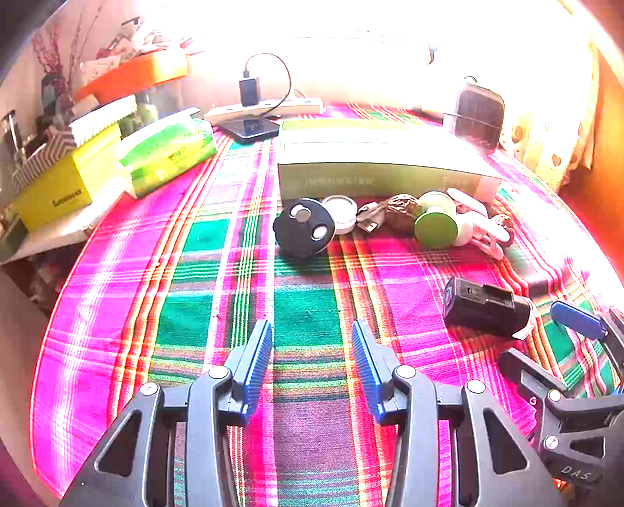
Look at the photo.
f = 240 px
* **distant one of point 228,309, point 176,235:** Point 176,235.
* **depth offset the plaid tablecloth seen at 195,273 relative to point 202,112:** -14.0 inches.
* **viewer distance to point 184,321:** 5.1 inches.
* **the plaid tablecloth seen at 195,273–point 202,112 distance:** 23.5 inches.
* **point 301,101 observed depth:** 16.7 inches.
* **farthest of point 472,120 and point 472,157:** Point 472,120.
